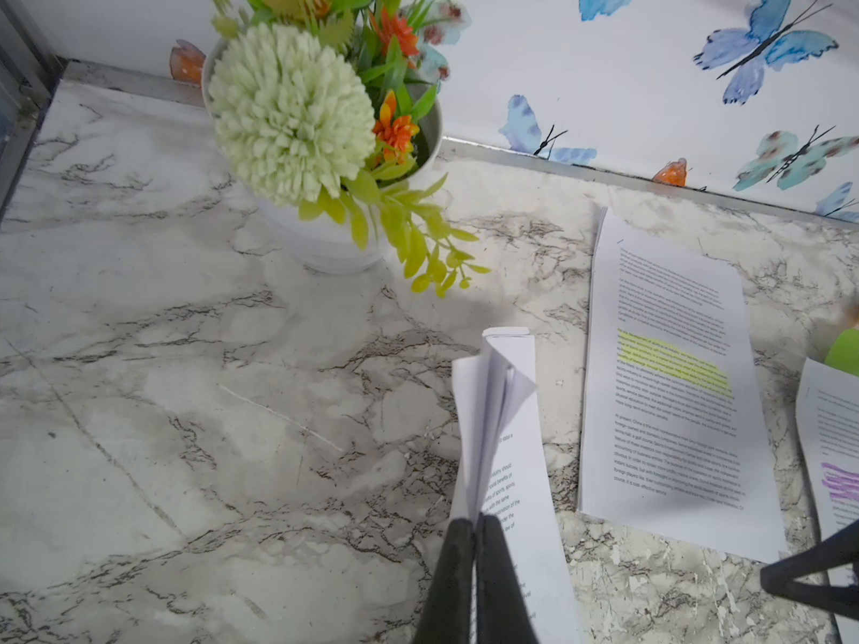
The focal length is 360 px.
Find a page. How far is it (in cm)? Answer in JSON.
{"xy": [674, 444], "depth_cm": 33.5}
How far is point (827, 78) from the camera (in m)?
0.386
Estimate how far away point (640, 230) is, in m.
0.425
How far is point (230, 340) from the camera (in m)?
0.253
